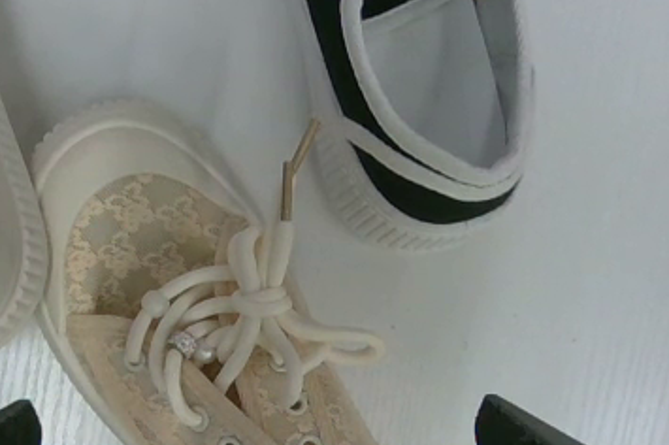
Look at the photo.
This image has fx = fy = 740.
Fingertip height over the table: 0.17 metres
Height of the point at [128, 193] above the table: 0.05 metres
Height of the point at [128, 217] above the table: 0.05 metres
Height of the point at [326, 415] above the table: 0.06 metres
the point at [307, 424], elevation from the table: 0.07 metres
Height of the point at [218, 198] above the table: 0.04 metres
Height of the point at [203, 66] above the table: 0.00 metres
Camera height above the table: 0.31 metres
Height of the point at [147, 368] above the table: 0.06 metres
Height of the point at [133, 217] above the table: 0.05 metres
